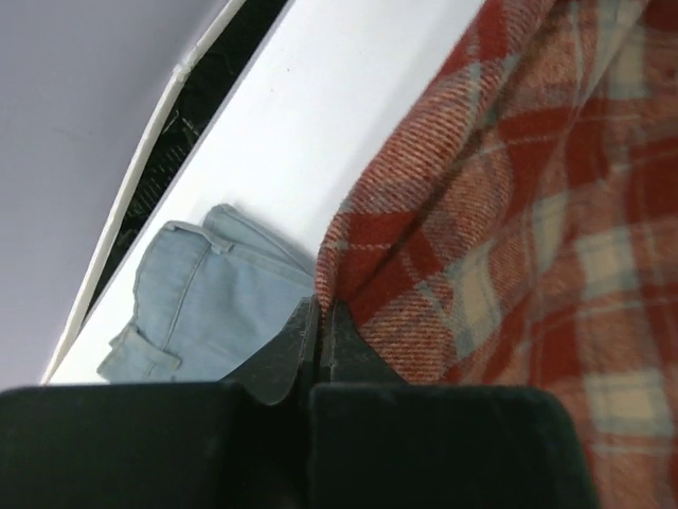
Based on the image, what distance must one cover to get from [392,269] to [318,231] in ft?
0.70

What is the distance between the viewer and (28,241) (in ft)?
1.27

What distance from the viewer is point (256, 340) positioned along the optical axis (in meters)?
0.35

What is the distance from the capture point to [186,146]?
43.6cm

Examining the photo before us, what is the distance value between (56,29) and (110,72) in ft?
0.19

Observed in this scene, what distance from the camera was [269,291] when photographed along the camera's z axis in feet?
1.11

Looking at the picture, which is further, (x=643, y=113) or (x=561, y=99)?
(x=643, y=113)

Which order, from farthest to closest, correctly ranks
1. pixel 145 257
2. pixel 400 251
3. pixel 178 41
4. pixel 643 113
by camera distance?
pixel 178 41, pixel 145 257, pixel 643 113, pixel 400 251

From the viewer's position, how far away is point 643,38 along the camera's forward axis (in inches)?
10.43

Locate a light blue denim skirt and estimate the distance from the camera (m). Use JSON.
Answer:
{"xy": [207, 302], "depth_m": 0.343}

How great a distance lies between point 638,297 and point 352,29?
310 millimetres

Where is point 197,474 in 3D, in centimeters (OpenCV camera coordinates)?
(-1.1, 1.6, 3.1)

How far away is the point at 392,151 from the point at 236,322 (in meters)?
0.25

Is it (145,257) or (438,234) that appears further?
(145,257)

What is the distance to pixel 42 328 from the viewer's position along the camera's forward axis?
452 mm

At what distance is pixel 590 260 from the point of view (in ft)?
0.92

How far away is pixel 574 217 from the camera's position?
27.3 centimetres

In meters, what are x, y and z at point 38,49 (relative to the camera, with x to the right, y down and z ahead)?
(-0.228, -0.159, 0.309)
